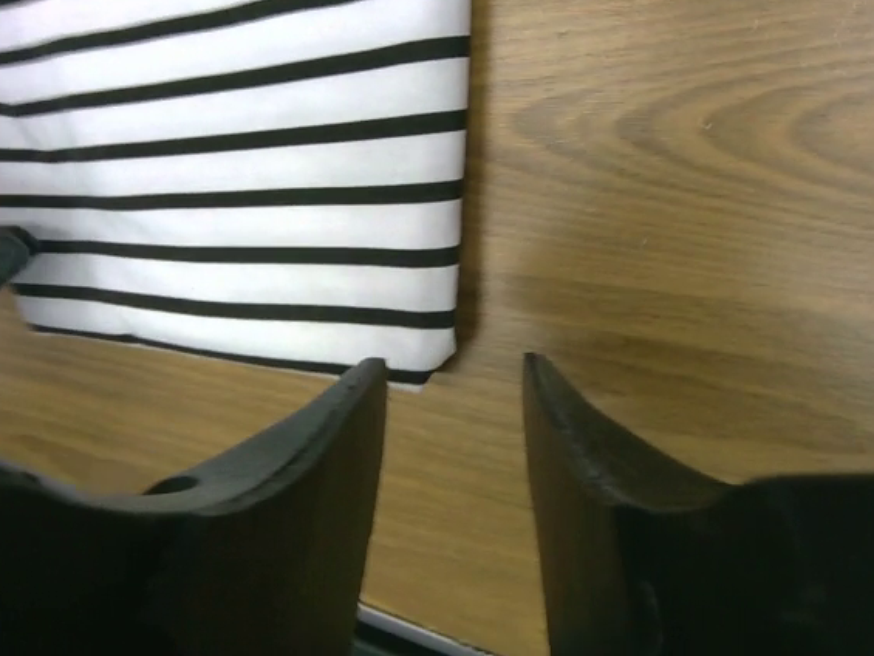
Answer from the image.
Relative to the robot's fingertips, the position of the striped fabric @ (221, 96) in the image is higher.
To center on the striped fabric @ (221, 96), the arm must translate left.
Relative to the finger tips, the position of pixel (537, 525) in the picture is lower.
